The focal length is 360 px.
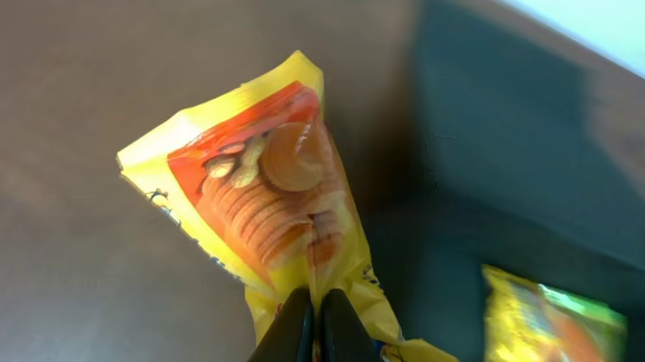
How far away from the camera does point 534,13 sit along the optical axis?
0.365 m

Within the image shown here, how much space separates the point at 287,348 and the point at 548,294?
0.246m

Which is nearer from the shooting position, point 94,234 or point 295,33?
point 94,234

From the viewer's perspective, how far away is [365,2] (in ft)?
0.986

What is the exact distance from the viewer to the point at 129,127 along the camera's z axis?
0.213 meters

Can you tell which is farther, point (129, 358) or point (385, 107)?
point (385, 107)

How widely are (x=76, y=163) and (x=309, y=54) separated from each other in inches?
6.64

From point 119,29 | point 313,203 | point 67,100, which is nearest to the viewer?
point 313,203

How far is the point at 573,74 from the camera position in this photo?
355 mm

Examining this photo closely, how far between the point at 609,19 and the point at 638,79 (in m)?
0.073

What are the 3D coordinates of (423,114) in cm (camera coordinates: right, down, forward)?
(7.9, -5.2, 28.4)

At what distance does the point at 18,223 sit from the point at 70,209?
0.95 inches

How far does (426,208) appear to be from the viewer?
0.849 ft

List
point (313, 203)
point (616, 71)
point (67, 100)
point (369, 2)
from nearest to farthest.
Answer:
point (313, 203) → point (67, 100) → point (369, 2) → point (616, 71)

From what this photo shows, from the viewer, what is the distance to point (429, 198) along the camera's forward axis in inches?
10.33

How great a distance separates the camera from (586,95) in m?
0.352

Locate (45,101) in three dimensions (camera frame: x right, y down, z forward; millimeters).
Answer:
(-160, -46, 203)

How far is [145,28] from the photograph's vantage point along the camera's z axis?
23.5 centimetres

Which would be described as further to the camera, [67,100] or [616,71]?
[616,71]

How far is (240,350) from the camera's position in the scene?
0.197 m

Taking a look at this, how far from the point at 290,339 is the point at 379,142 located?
211 millimetres

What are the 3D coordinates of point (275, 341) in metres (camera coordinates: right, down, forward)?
(-0.008, 0.029, 0.065)

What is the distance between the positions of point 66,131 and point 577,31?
0.467 meters
